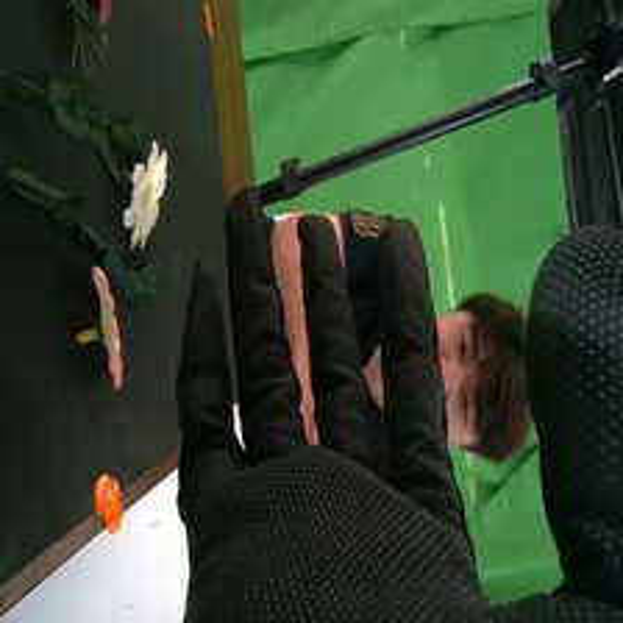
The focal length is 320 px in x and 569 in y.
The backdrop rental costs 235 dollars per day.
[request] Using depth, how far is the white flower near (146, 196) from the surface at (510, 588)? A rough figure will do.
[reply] 159 cm
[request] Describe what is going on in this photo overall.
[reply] A black robotic or gloved hand fills much of the foreground, partly hiding a person with dark hair behind it. The view is turned on its side, with a green backdrop and a black pole behind the person. On the left, artificial-looking flowers and a small orange object rest on or near a dark surface.
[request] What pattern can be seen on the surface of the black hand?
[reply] It is covered in a pattern of small, pale dots.
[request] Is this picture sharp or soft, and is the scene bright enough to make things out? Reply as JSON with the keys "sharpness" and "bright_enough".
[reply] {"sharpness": "soft", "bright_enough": true}
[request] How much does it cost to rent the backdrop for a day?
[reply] Renting the backdrop costs 235 dollars per day.
